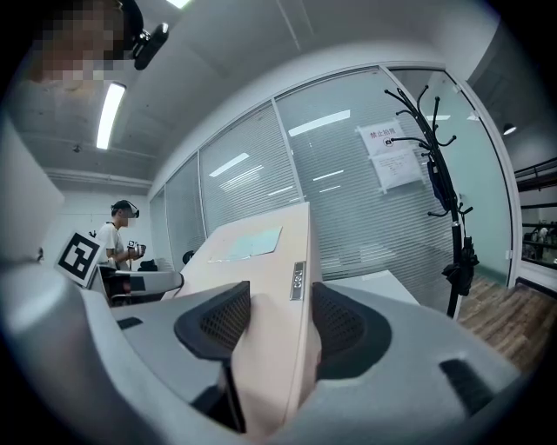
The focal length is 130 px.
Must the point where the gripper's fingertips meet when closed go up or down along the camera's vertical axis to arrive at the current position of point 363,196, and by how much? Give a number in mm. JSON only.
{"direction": "up", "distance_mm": 191}

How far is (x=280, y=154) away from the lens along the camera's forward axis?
0.96m

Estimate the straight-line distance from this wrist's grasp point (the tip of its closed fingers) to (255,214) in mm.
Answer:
975

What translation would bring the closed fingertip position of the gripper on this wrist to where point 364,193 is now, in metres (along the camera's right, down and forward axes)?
(0.536, -0.213, 0.627)

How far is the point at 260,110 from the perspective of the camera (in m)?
1.05

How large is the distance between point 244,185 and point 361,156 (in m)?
0.93

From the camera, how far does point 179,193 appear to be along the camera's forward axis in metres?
1.60

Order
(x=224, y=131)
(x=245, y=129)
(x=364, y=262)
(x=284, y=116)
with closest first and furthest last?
(x=364, y=262)
(x=284, y=116)
(x=245, y=129)
(x=224, y=131)

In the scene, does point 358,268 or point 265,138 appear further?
point 265,138

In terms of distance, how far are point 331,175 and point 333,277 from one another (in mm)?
696

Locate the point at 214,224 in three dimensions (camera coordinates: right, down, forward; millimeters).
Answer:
(-676, 61, 1270)

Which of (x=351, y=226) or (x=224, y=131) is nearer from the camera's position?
(x=351, y=226)

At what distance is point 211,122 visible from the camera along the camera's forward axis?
1347mm

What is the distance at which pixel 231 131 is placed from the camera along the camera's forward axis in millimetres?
1203

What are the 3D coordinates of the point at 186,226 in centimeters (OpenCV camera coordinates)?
(-122.6, 10.1, 150.9)

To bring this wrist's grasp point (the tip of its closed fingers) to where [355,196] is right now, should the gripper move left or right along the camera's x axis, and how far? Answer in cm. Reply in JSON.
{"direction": "right", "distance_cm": 48.5}

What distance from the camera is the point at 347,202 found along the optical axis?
779 mm

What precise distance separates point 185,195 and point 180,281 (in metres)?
1.82

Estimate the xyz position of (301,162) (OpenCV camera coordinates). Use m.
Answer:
(0.156, -0.405, 0.900)

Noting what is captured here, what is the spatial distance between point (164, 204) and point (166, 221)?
312 millimetres

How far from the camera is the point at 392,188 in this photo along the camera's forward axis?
0.65 metres

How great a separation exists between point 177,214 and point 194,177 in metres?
0.65

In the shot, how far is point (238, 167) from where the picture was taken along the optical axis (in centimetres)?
114.2

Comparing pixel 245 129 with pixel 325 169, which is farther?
pixel 245 129

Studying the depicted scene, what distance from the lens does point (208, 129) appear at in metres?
1.36

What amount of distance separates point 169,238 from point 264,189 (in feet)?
6.32

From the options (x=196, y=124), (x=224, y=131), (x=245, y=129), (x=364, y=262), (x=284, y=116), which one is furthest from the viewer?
(x=196, y=124)
